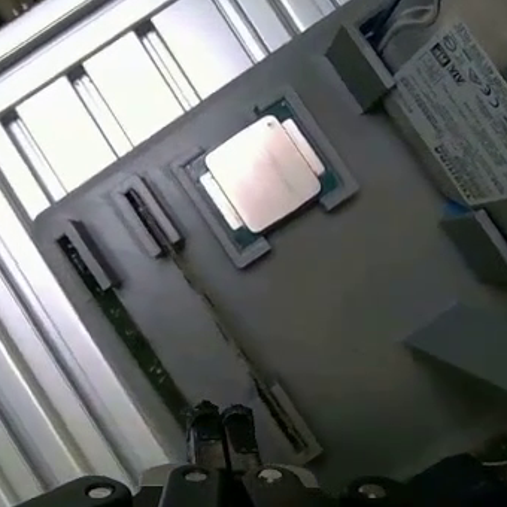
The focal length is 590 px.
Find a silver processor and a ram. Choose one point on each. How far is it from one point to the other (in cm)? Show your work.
Silver processor: pixel (269, 173), depth ≈ 25.5 cm
Ram: pixel (142, 342), depth ≈ 26.9 cm
Difference in the image plane ≈ 9.3 cm
Depth difference = 26.9 - 25.5 = 1.4 cm
Straight-line distance = sqrt(difference in the image plane^2 + depth difference^2) = sqrt(9.3^2 + 1.4^2) = 9.4 cm
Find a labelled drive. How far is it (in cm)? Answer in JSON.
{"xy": [480, 111], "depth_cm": 18.9}
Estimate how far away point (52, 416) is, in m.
0.288
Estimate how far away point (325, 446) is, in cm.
26.8
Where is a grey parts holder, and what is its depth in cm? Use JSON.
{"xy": [369, 288], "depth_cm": 26.6}
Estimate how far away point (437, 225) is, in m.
0.264
